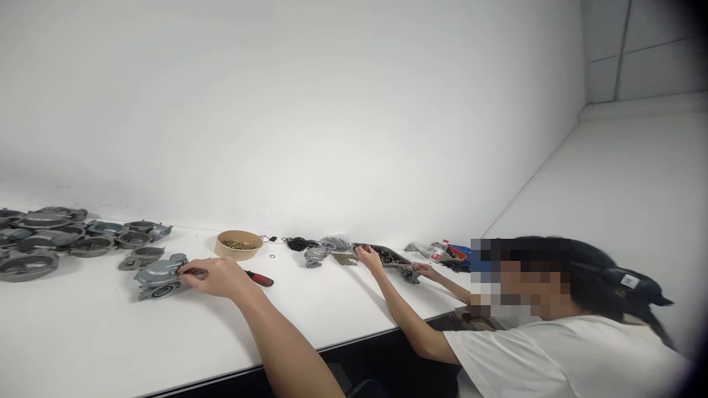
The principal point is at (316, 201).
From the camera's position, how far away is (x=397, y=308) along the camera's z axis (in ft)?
1.63

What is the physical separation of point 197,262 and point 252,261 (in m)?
0.26

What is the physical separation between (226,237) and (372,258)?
53.9 cm

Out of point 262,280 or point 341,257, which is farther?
point 341,257

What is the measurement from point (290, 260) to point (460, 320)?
133.1cm

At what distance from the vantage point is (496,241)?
1.893ft

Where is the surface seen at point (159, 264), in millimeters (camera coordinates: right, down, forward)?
(-291, 154, 320)

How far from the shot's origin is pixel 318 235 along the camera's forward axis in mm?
916

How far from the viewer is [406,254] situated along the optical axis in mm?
1054

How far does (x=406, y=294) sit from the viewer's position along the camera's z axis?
713 millimetres

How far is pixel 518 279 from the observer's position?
52.2 centimetres

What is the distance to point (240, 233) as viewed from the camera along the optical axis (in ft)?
2.11

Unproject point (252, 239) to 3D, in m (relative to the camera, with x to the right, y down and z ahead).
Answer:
(-0.245, 0.193, 0.670)

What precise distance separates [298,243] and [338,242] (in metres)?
0.23

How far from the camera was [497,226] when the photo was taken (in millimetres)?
1714

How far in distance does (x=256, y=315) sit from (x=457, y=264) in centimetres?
162.4

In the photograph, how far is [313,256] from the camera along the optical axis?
59.9 centimetres

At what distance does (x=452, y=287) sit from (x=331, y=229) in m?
0.63

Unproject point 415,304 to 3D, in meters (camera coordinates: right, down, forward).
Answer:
(0.388, 0.528, 0.669)
